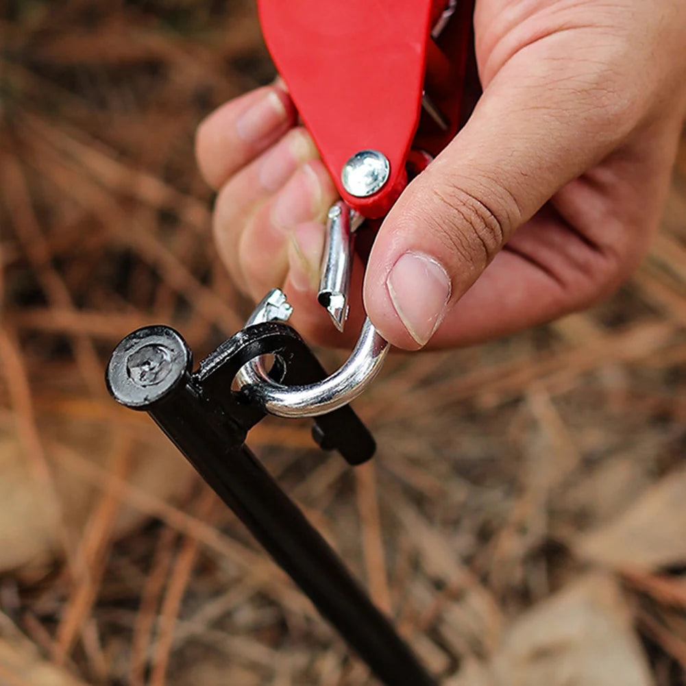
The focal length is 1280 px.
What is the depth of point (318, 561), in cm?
29.9
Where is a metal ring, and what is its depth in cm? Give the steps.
Pixel: (322, 389)
Endpoints: (236, 375), (380, 369)
Span in the image = √((380 - 236)² + (375 - 369)²) = 144 px
True span ≈ 3.0 cm
Distance = focal length · true span / span in the image = 1280 · 3.0 / 144 = 26.7 cm
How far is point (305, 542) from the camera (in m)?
0.29
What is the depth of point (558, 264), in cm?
36.2
